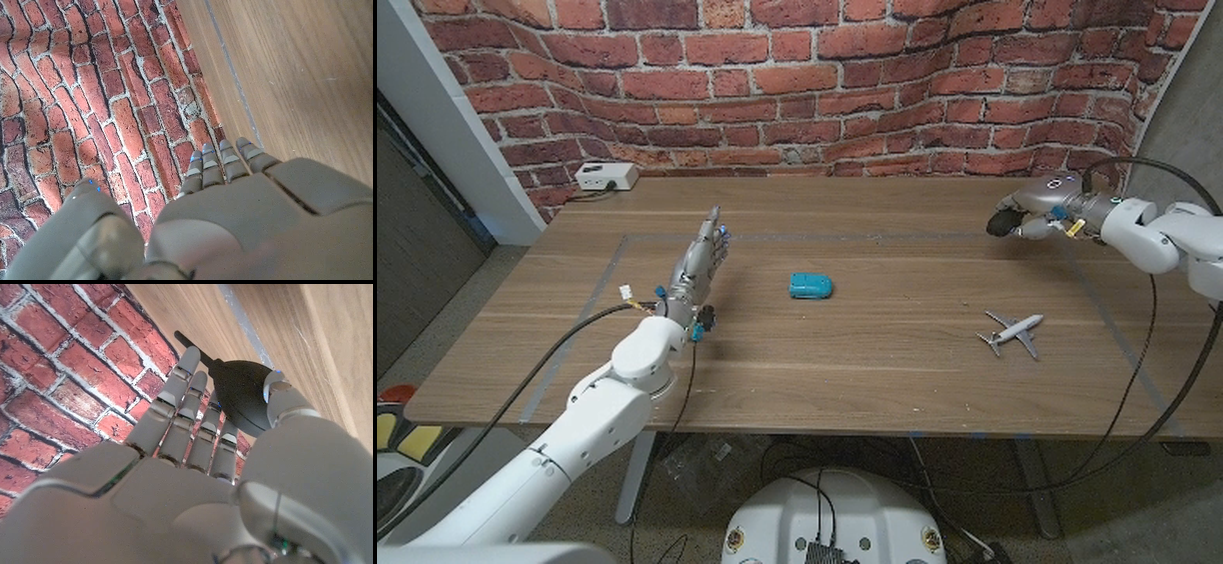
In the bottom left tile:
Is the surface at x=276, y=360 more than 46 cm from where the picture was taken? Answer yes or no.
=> no
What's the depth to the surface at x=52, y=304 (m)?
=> ~0.41 m
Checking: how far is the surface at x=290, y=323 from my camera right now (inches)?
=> ~7 in
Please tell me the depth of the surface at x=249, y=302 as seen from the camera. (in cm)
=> ~21 cm
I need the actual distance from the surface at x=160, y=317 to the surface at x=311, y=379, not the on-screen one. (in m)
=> ~0.33 m
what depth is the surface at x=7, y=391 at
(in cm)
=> ~41 cm
